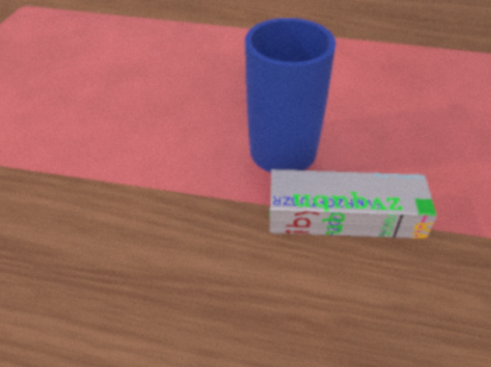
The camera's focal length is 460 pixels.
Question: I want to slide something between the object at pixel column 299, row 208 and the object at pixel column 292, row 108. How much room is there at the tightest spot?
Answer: 0.015 meters

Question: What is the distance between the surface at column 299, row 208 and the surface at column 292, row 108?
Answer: 0.055 meters

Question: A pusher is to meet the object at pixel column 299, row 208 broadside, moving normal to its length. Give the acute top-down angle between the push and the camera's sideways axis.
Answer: 86°

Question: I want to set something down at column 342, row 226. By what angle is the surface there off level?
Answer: 90°

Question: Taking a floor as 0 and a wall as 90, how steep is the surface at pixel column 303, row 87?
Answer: 89°

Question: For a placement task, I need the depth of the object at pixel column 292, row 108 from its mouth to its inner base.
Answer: 0.077 meters

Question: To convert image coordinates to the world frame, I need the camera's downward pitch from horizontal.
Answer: 48°

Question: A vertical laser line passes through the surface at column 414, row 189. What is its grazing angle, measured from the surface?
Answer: 90°

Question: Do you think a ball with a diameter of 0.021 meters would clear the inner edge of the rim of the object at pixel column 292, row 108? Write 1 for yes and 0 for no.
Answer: 1

